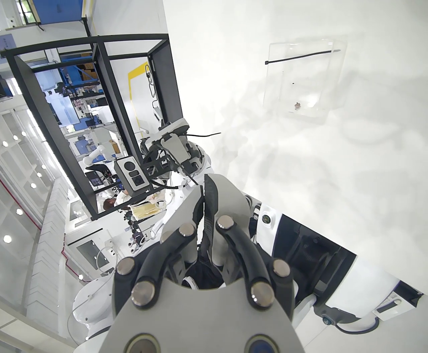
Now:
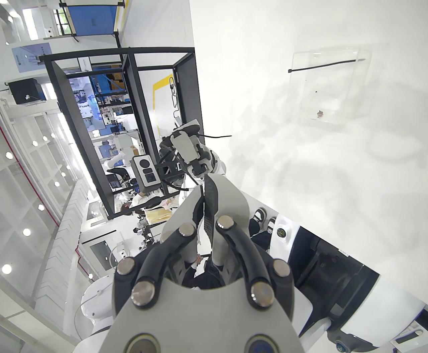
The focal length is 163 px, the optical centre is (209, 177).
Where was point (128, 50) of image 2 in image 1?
[97, 39]
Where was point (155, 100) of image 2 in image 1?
[131, 90]
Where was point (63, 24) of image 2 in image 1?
[26, 13]
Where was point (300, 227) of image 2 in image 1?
[283, 215]
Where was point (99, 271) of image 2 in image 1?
[89, 272]
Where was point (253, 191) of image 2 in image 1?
[238, 182]
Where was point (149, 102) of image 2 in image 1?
[125, 92]
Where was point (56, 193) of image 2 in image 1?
[33, 195]
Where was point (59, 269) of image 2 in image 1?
[46, 273]
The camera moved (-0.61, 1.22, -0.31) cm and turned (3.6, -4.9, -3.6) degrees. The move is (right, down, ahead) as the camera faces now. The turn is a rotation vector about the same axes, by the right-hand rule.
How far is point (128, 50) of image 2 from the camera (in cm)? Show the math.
Same point in image 1: (97, 39)
Lens distortion: too large to triangulate
Estimated depth ≈ 68.7 cm
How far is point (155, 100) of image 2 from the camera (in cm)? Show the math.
Same point in image 1: (131, 90)
Lens distortion: small
Without the rotation = (131, 90) rotated by (-3.6, 4.9, 3.6) degrees = (154, 101)
Shift in x = 154 − 155 = -1 px, too small to triangulate
Estimated depth ≈ 305.4 cm
